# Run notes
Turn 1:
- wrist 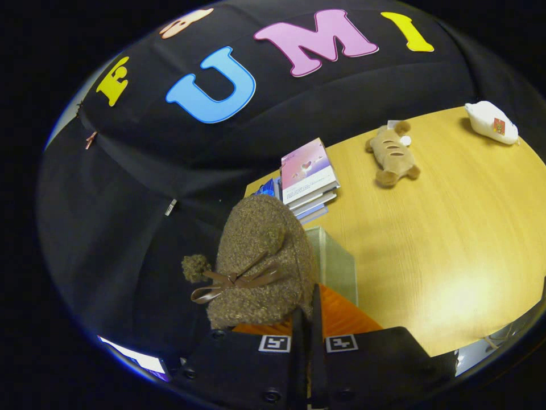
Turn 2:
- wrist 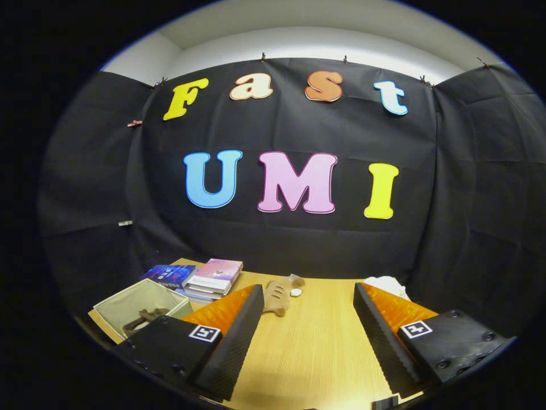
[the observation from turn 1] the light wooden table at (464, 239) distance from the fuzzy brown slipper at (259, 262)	389 mm
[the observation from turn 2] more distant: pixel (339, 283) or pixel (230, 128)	pixel (230, 128)
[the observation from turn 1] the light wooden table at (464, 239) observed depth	211 mm
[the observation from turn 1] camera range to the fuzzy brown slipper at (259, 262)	126 mm
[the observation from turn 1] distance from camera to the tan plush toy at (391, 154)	390 mm
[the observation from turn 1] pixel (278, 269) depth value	121 mm
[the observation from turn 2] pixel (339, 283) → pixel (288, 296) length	261 mm
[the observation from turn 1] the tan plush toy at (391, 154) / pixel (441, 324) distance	466 mm
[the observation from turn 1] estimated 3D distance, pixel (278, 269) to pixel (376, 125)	764 mm
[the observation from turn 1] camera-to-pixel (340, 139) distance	695 mm
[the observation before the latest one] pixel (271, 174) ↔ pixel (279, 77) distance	492 mm
